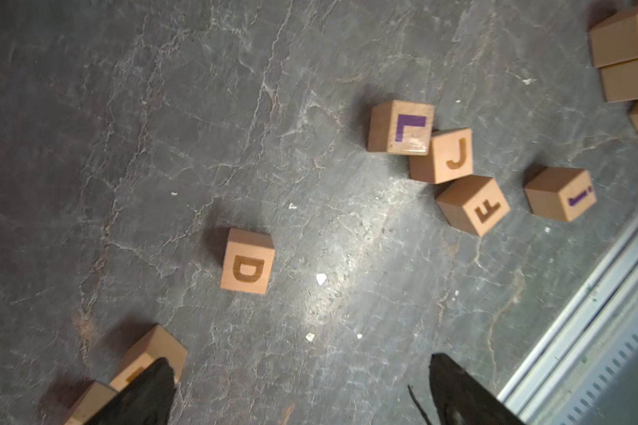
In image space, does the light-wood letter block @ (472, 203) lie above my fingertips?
yes
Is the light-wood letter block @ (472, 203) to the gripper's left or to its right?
right
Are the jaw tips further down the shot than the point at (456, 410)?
no
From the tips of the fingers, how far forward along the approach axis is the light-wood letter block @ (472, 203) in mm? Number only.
111
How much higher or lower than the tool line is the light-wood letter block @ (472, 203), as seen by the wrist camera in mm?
11 up
